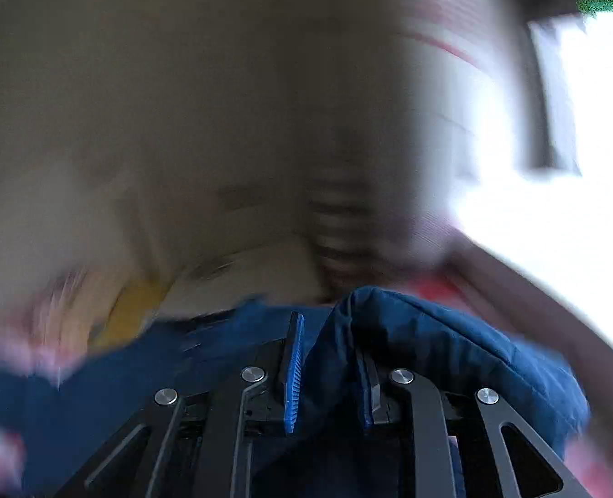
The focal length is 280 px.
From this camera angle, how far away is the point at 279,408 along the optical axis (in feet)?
0.210

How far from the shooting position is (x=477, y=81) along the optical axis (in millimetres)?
259

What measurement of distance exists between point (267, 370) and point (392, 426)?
4.0 cm

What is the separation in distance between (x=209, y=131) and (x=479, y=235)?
0.605 meters

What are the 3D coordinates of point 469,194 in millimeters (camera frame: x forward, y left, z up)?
(324, -215, 73)

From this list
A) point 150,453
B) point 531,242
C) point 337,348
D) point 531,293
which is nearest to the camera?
point 150,453

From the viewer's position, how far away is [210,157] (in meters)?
0.634

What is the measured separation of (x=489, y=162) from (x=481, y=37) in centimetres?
18.4

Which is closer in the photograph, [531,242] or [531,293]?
[531,293]

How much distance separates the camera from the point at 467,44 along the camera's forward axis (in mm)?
239

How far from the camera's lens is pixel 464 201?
328mm

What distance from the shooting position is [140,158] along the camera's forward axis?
615 millimetres

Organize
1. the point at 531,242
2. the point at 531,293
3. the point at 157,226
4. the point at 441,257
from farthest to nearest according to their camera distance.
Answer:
the point at 157,226 > the point at 441,257 > the point at 531,242 > the point at 531,293

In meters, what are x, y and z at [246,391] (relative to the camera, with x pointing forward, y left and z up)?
(0.067, 0.016, -0.038)

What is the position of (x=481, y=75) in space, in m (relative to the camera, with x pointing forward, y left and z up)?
(0.259, -0.222, 0.228)

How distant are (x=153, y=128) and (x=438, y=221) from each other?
67.0 centimetres

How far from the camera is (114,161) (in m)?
0.609

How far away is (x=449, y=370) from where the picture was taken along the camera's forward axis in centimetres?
7.3

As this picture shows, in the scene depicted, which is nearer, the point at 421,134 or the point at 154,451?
the point at 154,451

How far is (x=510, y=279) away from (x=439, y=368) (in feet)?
0.891

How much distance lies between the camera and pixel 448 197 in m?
0.322

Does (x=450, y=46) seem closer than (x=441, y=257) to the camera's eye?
Yes

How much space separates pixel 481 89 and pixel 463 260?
24.1 cm
